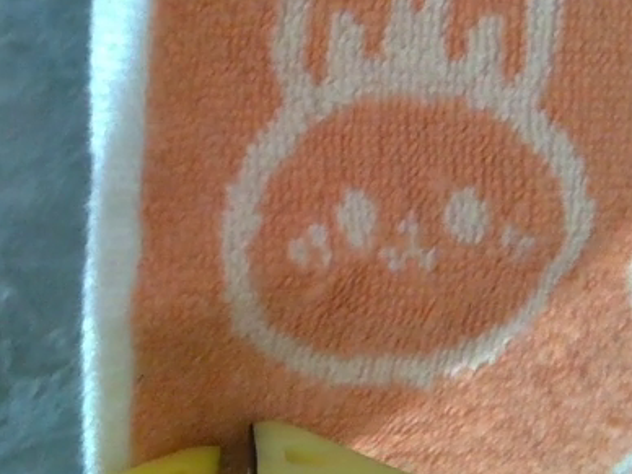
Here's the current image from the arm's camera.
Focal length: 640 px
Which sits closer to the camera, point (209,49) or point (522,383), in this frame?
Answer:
That would be point (209,49).
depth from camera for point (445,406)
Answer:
Maybe 100 mm.
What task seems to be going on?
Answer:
The gripper seems to be about to handle the towel, perhaps to fold or pick it up.
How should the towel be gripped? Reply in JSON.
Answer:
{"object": "towel", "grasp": "pinch an edge or a fold of the fabric", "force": "gentle but firm", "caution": "avoid pressing hard into the surface below"}
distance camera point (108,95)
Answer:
Somewhere near 77 mm.
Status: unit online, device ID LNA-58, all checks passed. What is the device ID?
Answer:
LNA-58
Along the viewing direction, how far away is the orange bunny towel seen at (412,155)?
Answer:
The camera is 88 mm from the orange bunny towel seen at (412,155).
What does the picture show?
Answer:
An orange towel with a white border and a white bunny-face design lies on a grey surface, with yellow gripper tips at the bottom edge.
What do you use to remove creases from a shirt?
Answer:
An iron or a steamer
